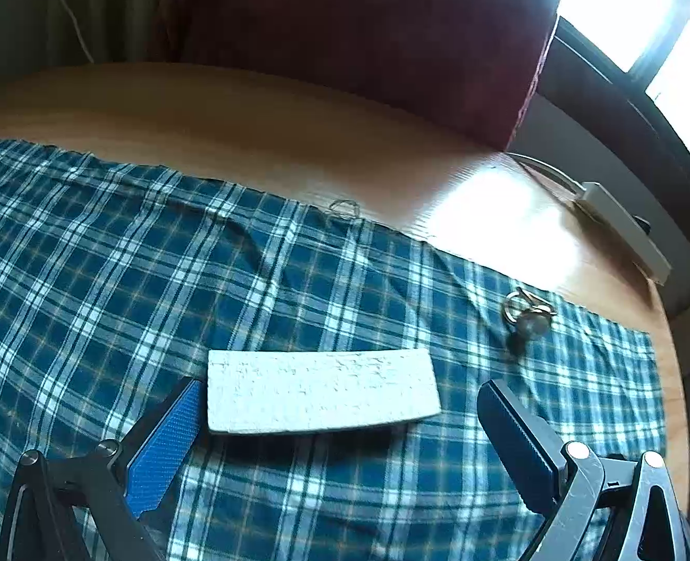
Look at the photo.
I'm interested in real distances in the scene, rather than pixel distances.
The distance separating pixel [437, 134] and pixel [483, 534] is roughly 31.8cm.
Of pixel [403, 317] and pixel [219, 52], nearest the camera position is pixel [403, 317].
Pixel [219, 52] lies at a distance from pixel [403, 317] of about 38.4cm.
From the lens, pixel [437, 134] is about 28.3cm away.
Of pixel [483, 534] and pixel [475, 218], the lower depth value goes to pixel [483, 534].
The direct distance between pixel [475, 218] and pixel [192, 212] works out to 19.0cm.
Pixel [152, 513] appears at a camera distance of 7.7cm.
